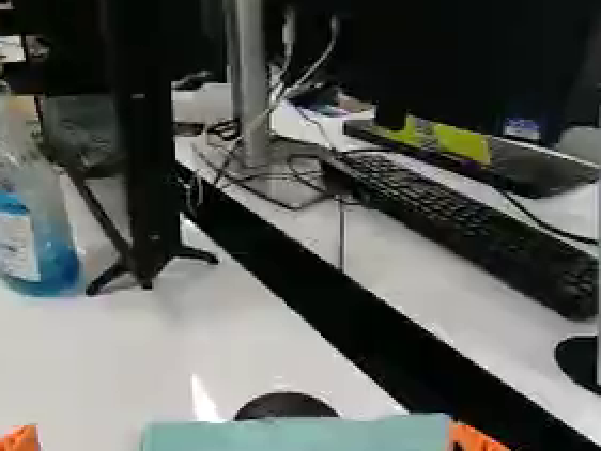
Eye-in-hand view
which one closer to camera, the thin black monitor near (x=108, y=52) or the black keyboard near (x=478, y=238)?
The thin black monitor
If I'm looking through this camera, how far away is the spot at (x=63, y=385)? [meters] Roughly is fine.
0.39 m
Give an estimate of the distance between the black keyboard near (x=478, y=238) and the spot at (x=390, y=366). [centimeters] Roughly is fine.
20 cm
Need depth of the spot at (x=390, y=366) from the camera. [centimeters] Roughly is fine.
51 cm
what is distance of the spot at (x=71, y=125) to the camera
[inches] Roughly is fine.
22 in
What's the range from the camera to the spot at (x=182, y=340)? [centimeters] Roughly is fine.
46 cm
